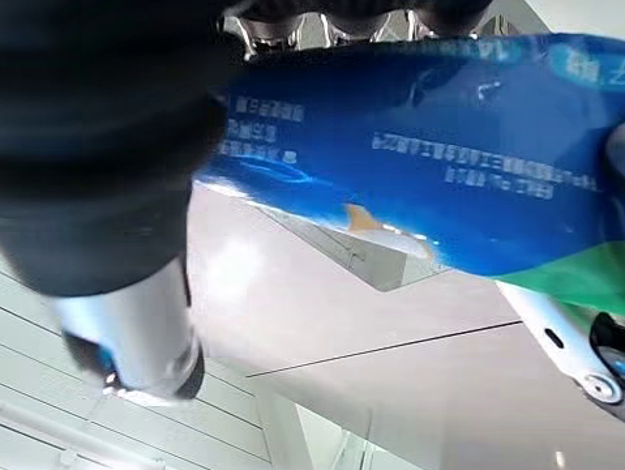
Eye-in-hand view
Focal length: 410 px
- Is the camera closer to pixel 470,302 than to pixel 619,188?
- No
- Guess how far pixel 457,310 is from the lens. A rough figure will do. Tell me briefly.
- Depth: 75 cm.
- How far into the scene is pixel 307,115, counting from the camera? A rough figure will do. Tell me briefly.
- I'd say 10 cm.
